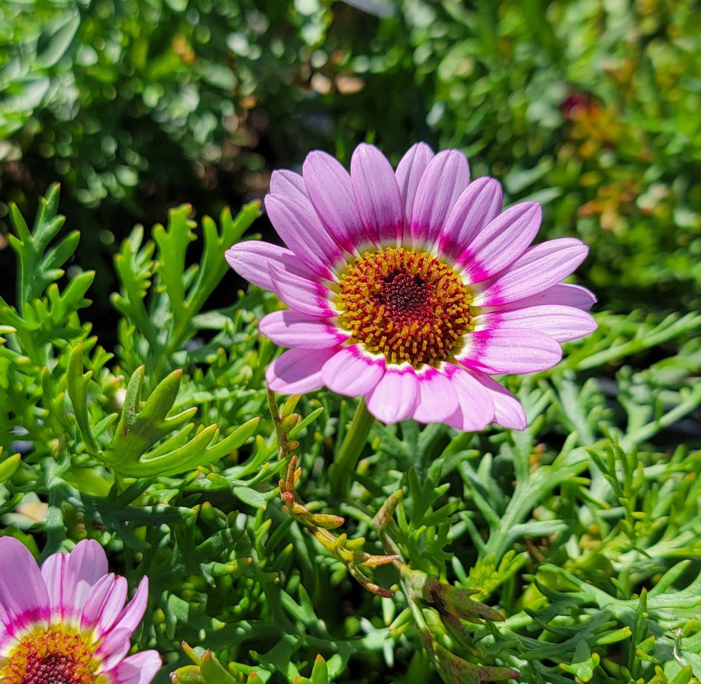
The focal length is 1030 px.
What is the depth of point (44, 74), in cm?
21.3
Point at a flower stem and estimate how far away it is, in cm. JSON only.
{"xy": [350, 452], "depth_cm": 16.3}
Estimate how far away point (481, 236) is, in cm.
15.9
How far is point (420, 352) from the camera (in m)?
0.15
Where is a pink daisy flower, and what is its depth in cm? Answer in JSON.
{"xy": [411, 286], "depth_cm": 16.4}
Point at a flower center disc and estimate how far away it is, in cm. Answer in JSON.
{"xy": [405, 306], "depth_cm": 16.0}
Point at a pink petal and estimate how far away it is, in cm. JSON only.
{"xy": [540, 321], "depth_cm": 14.8}
